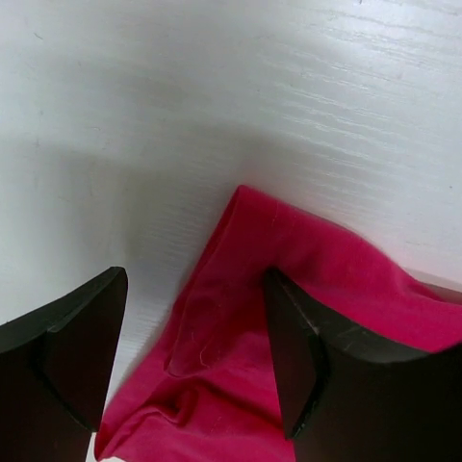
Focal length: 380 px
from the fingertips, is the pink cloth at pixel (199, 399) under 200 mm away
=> Yes
